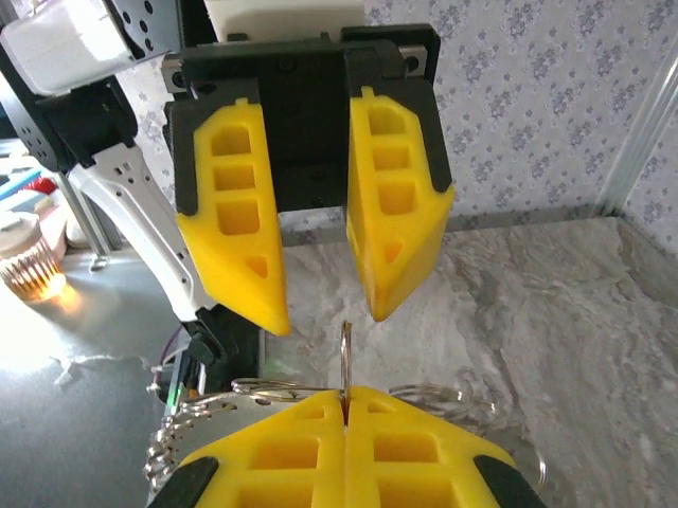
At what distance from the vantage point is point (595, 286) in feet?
2.263

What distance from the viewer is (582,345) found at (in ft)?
1.970

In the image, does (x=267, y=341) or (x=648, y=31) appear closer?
(x=267, y=341)

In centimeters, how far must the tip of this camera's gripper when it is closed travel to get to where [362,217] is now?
4.9

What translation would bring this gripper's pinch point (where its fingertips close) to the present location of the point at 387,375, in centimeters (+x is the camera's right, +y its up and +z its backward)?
(6.3, -13.0, -47.4)

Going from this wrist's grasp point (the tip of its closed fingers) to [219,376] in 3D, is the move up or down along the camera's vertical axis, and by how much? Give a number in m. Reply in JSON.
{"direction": "down", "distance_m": 0.120}

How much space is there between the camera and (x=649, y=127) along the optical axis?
2.491 ft

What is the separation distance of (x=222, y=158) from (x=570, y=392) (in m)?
0.585

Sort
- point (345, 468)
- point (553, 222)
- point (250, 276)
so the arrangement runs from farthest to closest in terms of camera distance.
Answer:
point (553, 222)
point (250, 276)
point (345, 468)

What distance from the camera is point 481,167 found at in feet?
2.593

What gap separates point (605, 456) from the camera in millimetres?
481

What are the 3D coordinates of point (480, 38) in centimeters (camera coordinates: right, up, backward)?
(21.6, 33.3, -63.2)

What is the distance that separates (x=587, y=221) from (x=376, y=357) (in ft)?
1.794

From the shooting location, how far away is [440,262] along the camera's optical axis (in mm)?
740

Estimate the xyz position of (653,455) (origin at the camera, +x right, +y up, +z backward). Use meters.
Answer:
(0.367, -0.236, -0.481)

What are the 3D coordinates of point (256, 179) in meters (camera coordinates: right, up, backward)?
(-0.022, 0.020, -0.111)

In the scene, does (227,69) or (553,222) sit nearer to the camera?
(227,69)

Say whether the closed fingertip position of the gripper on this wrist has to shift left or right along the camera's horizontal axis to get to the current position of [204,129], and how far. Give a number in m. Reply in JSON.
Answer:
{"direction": "left", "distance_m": 0.039}

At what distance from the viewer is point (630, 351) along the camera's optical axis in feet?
1.936

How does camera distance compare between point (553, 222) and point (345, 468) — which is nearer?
point (345, 468)

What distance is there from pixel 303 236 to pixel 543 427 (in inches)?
20.68

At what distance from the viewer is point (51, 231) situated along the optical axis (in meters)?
0.761

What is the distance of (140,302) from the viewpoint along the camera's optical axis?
2.202 ft

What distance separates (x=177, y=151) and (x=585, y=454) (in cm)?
56.4

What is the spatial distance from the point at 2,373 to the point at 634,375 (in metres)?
0.875

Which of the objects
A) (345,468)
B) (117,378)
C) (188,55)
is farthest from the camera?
(117,378)

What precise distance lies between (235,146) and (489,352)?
559 millimetres
